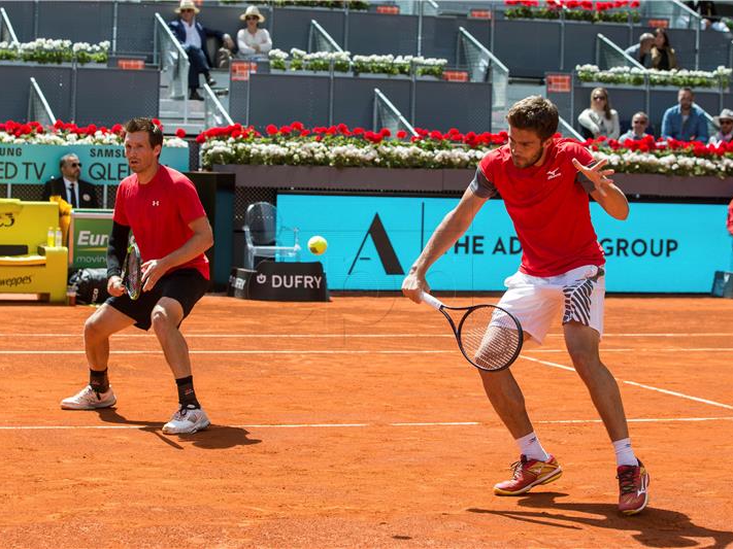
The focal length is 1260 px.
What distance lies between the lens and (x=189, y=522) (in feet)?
17.4

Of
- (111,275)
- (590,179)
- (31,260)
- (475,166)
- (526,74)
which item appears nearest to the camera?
(590,179)

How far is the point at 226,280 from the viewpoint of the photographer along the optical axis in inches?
716

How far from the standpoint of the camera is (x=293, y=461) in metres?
6.75

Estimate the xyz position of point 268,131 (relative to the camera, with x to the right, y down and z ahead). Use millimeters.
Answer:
(-1440, -2107, 18586)

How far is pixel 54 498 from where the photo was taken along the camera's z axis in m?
5.70

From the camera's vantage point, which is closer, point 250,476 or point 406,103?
point 250,476

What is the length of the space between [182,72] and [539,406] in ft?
43.4

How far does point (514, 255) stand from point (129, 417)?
1176 centimetres

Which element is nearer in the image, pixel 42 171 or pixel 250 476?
pixel 250 476

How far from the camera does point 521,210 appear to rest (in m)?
6.02

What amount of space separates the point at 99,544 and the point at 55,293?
11037 millimetres

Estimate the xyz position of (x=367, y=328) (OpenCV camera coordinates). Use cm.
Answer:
(1, 60, 1422)

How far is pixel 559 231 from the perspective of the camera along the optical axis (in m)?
5.97

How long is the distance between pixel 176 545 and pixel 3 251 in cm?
1163

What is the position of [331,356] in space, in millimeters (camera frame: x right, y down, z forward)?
(-321, 756, 11592)

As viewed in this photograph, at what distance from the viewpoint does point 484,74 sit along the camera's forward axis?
22465mm

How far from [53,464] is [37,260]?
9330 mm

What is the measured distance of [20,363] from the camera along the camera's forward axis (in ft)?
34.2

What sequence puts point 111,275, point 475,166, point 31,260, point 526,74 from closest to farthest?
point 111,275 < point 31,260 < point 475,166 < point 526,74

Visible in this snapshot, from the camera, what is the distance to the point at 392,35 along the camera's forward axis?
2414 centimetres

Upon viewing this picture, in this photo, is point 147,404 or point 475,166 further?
point 475,166

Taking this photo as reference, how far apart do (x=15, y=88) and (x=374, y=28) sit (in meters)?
7.26
